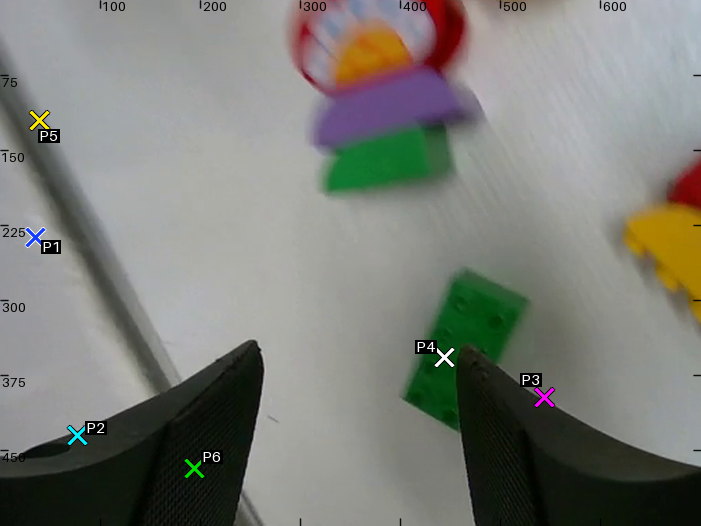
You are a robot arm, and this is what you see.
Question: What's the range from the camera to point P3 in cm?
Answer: 22.4

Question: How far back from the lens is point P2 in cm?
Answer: 8.7

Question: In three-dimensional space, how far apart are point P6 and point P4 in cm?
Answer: 14.2

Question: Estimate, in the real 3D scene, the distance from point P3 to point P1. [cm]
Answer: 33.5

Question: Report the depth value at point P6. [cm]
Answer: 9.5

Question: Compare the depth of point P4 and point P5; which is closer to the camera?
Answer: point P4

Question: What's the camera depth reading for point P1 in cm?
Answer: 36.9

